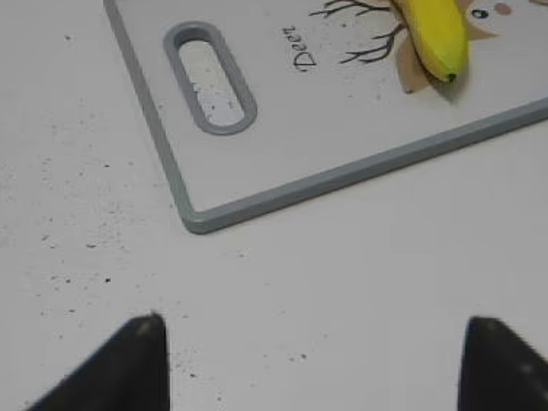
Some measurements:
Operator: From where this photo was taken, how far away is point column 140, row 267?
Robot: Depth: 388 millimetres.
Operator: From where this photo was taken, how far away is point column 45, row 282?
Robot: Depth: 387 millimetres.
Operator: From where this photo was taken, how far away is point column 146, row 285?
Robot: Depth: 382 millimetres.
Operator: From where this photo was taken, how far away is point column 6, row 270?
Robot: Depth: 393 millimetres.
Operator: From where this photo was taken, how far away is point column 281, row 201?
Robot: Depth: 404 millimetres.
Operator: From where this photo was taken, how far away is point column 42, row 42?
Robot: Depth: 503 millimetres.
